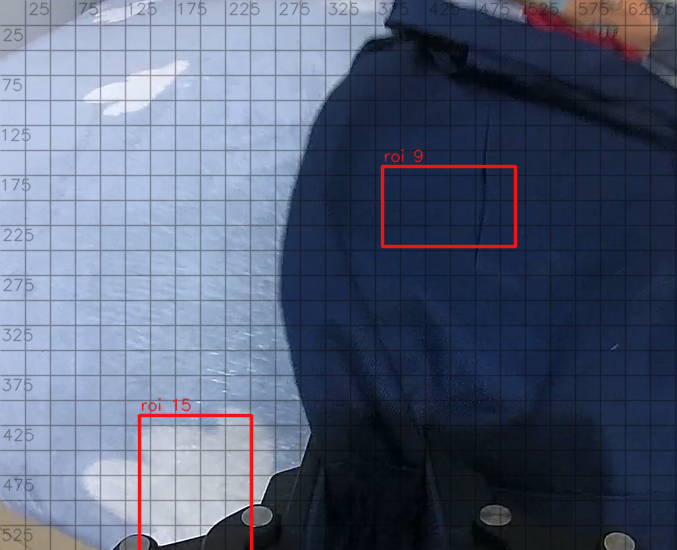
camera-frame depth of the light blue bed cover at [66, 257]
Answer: The camera is 18.1 centimetres from the light blue bed cover at [66, 257].
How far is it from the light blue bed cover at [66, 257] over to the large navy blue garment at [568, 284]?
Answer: Estimated: 24.4 centimetres.
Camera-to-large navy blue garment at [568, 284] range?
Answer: About 15.6 centimetres.
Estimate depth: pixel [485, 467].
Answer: 11.7 centimetres.
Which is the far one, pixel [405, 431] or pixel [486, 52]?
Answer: Pixel [486, 52].
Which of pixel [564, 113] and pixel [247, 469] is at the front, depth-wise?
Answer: Pixel [247, 469] is closer.
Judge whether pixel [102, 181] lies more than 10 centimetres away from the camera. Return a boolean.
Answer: True
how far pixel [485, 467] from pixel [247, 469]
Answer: Close to 8.1 centimetres.
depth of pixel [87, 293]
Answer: Depth: 16.7 centimetres.
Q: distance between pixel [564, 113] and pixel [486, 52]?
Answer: About 7.4 centimetres apart.
